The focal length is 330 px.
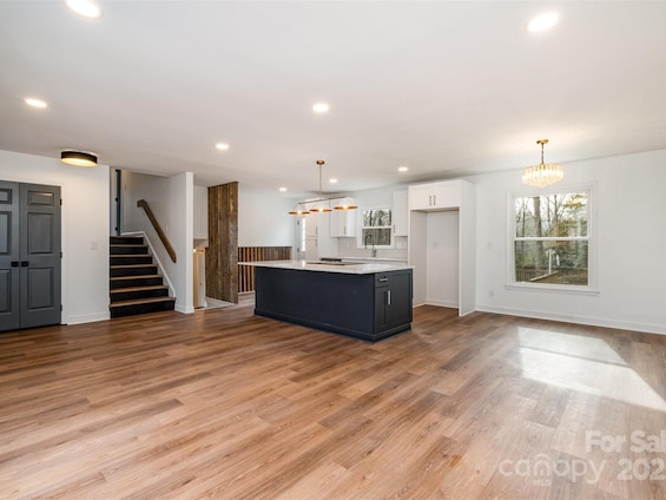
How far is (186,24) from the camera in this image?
6.52 ft

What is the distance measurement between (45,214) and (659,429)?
751 centimetres

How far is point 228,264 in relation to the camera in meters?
6.97

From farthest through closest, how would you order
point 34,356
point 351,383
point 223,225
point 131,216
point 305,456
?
point 131,216
point 223,225
point 34,356
point 351,383
point 305,456

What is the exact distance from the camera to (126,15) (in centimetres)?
191

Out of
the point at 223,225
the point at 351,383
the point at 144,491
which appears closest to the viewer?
the point at 144,491

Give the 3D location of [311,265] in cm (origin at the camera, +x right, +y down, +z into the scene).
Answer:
(-33, 25, 515)

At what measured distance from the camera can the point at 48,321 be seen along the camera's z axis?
5129mm

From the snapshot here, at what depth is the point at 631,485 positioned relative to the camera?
1.81m

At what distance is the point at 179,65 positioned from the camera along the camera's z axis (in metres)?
2.44

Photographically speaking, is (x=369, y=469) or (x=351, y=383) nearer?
(x=369, y=469)

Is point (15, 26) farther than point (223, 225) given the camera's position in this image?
No

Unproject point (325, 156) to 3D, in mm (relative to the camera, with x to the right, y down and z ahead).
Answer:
(-111, -1419, 5015)

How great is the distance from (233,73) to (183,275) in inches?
183

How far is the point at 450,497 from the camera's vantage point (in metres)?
1.70

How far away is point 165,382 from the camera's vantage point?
308 centimetres

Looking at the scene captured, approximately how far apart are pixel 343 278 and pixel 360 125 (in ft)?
6.79

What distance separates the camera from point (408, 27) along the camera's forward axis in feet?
6.65

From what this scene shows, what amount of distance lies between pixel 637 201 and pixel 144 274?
8.78 metres

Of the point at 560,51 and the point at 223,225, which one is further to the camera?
the point at 223,225

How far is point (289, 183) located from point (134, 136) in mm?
3640

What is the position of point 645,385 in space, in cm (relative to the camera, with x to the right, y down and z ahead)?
(286, 124, 306)

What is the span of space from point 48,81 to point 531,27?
3589mm
